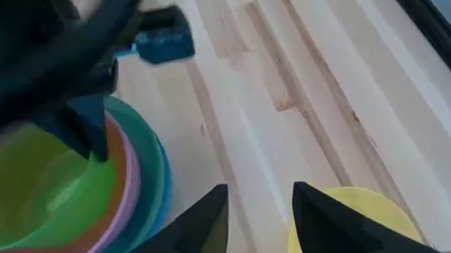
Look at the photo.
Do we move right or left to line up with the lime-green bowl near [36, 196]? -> left
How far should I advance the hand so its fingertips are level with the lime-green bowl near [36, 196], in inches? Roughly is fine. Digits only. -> 5
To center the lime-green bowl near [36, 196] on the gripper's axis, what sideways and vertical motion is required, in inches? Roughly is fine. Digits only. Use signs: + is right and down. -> [-8, 3]
